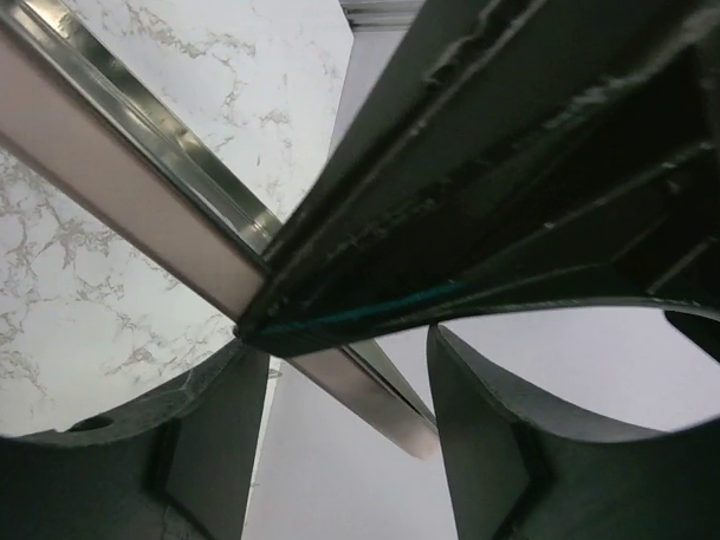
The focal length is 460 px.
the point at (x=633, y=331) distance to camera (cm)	54
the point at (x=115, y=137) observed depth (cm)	7
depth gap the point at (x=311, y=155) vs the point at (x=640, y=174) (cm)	57
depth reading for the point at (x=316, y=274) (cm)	8
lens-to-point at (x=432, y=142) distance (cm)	7
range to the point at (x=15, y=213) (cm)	27
